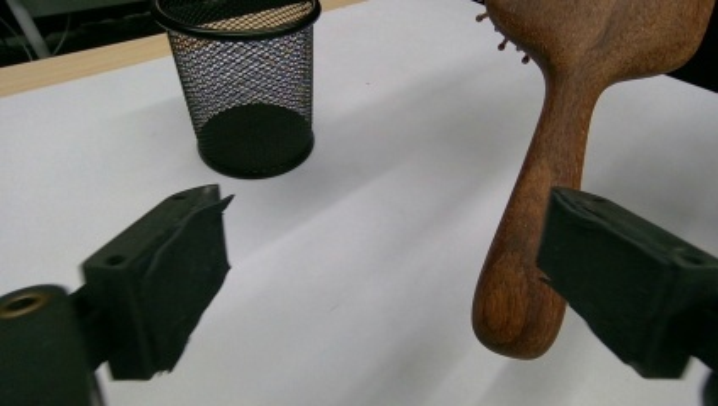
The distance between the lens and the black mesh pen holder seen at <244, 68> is 191mm.
